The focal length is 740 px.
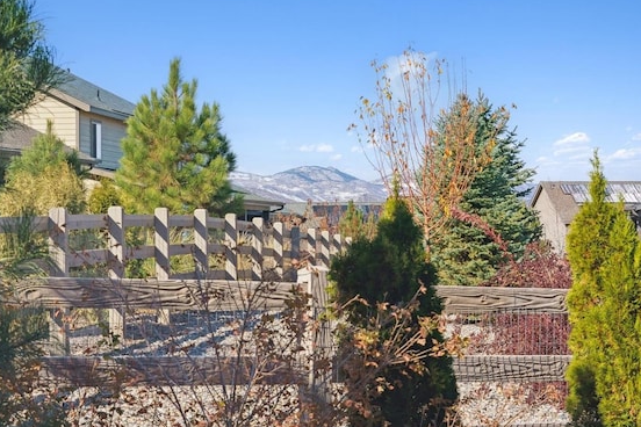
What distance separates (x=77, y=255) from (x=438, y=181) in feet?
21.3

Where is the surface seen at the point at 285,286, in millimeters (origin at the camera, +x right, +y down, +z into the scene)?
(-225, 461, 4735)

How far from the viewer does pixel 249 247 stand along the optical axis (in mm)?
12796

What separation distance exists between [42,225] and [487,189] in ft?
27.6

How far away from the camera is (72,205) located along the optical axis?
1492cm

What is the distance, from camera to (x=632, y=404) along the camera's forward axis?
4657mm

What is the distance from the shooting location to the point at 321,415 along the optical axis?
12.8 ft

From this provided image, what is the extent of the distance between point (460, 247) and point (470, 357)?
7.31m

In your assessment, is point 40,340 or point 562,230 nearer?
point 40,340

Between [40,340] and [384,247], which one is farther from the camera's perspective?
[384,247]

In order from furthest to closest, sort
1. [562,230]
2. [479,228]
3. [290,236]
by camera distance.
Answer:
[562,230]
[290,236]
[479,228]

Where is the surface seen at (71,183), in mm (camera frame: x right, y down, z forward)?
(-5151, -614, 15485)

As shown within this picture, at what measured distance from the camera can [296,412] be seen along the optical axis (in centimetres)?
408

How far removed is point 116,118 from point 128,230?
1382 cm

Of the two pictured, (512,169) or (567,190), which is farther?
(567,190)

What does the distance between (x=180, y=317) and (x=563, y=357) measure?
18.9 feet

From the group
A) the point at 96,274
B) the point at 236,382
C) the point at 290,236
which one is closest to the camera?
the point at 236,382

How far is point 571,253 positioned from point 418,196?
8377 millimetres

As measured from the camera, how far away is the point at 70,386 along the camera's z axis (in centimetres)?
405

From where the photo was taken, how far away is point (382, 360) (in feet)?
13.3

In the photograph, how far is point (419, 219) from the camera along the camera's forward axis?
42.4 ft

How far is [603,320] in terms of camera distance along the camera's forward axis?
4.76m

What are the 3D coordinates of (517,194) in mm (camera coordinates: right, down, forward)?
(3669, -357, 13771)
